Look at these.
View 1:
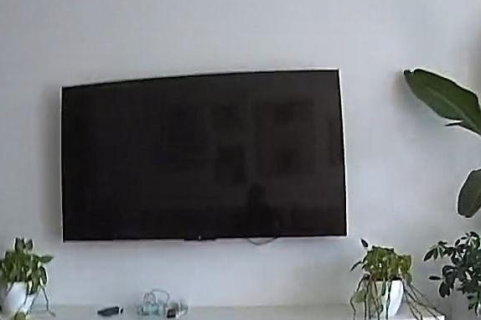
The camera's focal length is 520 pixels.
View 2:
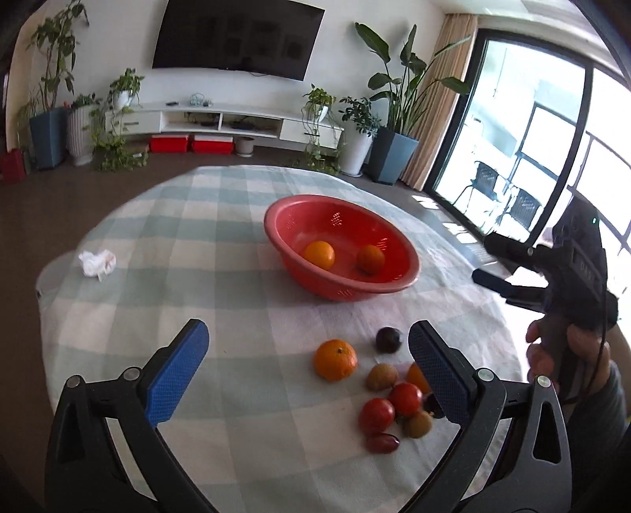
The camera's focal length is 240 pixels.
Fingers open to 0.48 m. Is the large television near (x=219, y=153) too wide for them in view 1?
yes
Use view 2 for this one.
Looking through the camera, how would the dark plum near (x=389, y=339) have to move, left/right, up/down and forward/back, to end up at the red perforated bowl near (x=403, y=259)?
right: 0.039 m, up: 0.085 m, forward: 0.066 m
